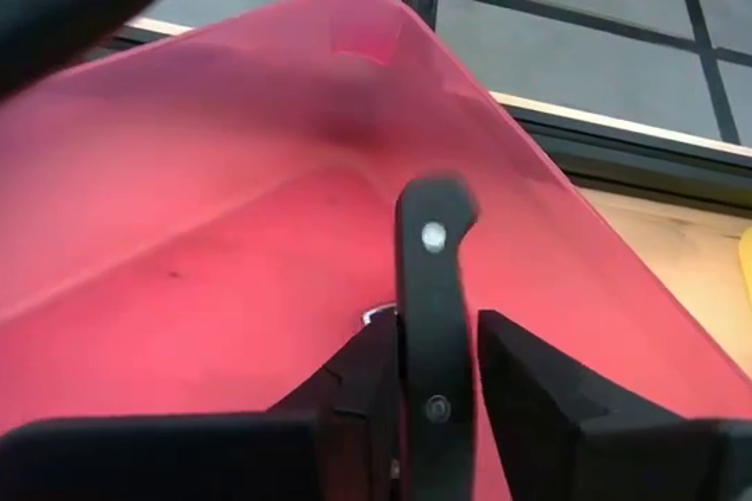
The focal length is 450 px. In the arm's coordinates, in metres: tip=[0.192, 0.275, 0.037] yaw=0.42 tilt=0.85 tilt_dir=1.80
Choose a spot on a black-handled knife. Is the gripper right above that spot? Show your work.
Black-handled knife: pixel (432, 279)
Where the gripper would land: (444, 334)
Error right in the picture ≈ -0.007 m
Error up in the picture ≈ 0.007 m
Picture right, in the arm's axes = (cos(yaw), sin(yaw)) = (cos(0.42), sin(0.42)) = (0.913, 0.408)
Picture up, in the arm's axes = (-sin(yaw), cos(yaw)) = (-0.408, 0.913)
Move = error right × picture right + error up × picture up = -0.007 × (0.913, 0.408) + 0.007 × (-0.408, 0.913) = (-0.009, 0.004) m
New position = tip + move = (0.192, 0.275) + (-0.009, 0.004) = (0.183, 0.279) m
Length of the move = √((-0.009)² + 0.004²) = 0.010 m
Lined up (within 0.02 m)? 0.010 < 0.02, so yes
